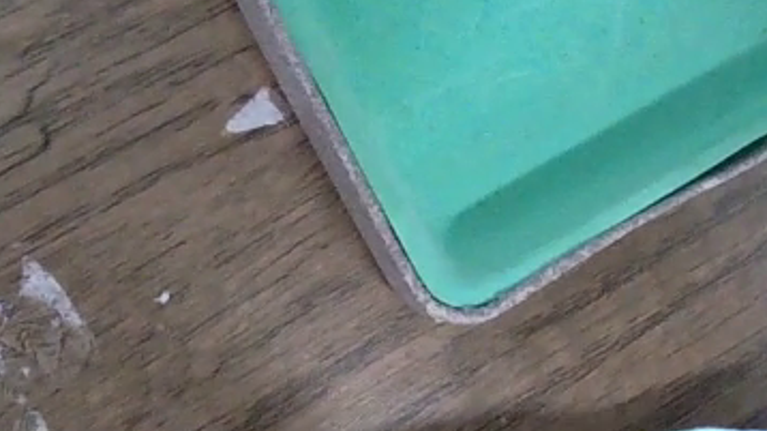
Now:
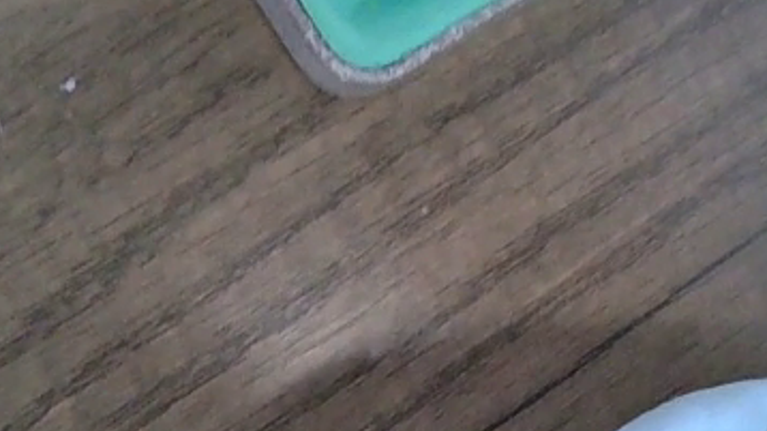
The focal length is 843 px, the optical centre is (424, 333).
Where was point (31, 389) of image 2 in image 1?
out of view
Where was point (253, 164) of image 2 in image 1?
[337, 375]
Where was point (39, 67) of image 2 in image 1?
[136, 280]
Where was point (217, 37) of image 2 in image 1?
[310, 250]
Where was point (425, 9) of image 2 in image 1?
[521, 240]
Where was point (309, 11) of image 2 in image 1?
[408, 251]
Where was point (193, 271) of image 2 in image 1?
out of view
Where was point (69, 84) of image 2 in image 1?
[163, 297]
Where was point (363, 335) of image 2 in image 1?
out of view
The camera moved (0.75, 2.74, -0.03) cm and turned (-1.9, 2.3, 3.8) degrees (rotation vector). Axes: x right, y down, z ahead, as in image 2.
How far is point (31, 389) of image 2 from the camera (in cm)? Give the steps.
Same point in image 1: out of view, so can't triangulate
Estimated depth ≈ 11.4 cm
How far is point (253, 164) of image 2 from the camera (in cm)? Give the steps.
Same point in image 1: (337, 375)
Lens distortion: small
Without the rotation = (337, 375) rotated by (1.9, -2.3, -3.8) degrees = (305, 354)
Parallax in y = 354 - 164 = 190 px
Pixels from centre = 354 - 333 = 21 px
Depth = (focal length · move down - pixels from centre · move ahead) / parallax = (843 · 2.74 - 21 · (-0.03)) / 190 = (2309.82 - (-0.63)) / 190 = 2310.45 / 190 = 12.2 cm
